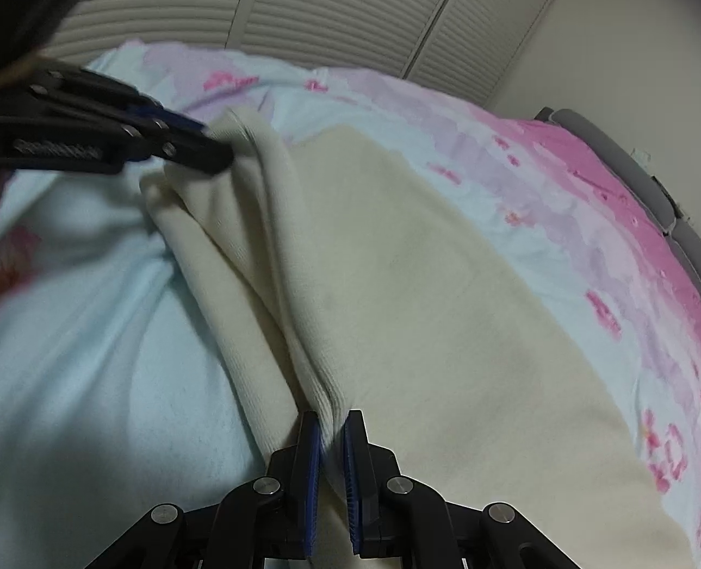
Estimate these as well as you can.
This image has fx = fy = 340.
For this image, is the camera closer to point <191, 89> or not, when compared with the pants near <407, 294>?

no

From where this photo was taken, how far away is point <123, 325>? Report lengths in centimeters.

11

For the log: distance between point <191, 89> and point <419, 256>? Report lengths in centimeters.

31

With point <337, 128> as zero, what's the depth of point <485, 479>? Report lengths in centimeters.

-15

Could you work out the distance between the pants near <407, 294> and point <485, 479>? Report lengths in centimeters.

11

